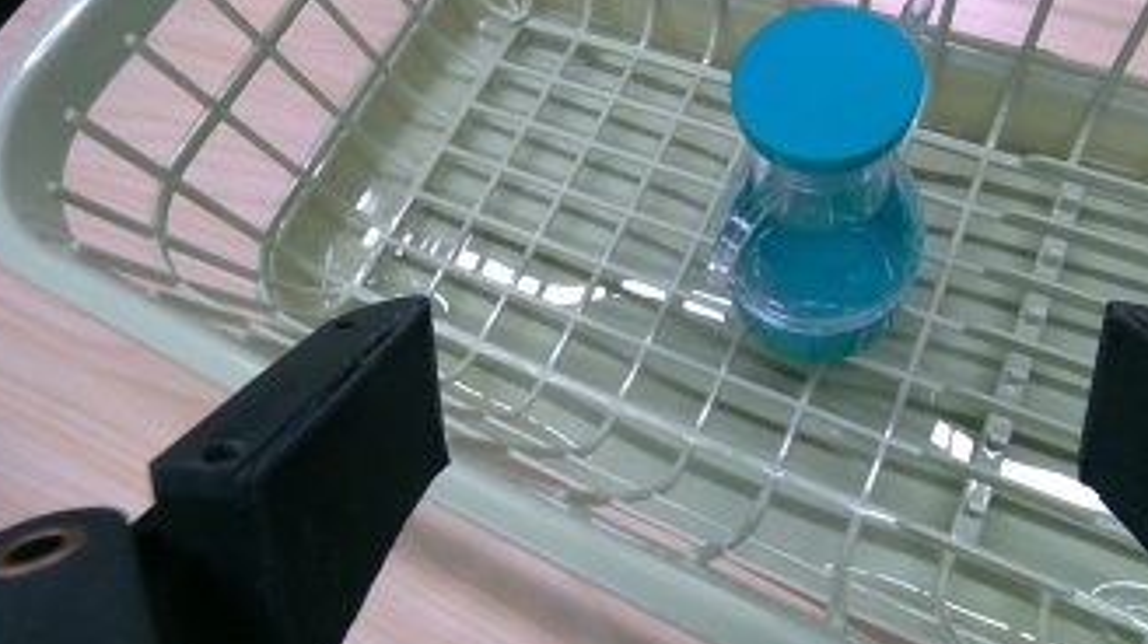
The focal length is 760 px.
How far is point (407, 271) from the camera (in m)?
0.307
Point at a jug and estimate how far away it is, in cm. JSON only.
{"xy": [817, 253], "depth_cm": 20.7}
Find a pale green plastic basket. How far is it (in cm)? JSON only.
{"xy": [362, 96], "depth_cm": 30.3}
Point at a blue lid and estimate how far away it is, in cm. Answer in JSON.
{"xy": [827, 75], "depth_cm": 17.1}
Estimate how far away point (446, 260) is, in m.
0.302
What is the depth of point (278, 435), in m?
0.065
